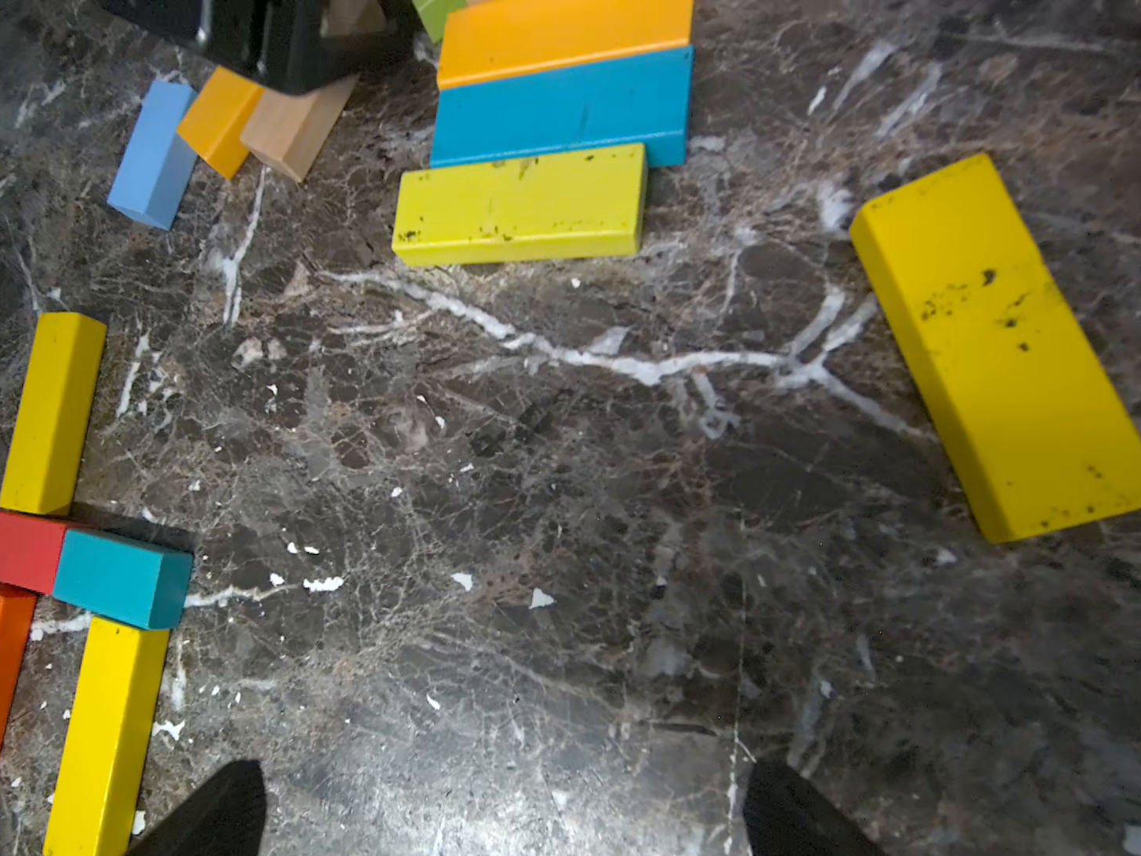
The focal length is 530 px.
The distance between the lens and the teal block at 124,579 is 0.217 m.
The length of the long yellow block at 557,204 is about 0.089 m.
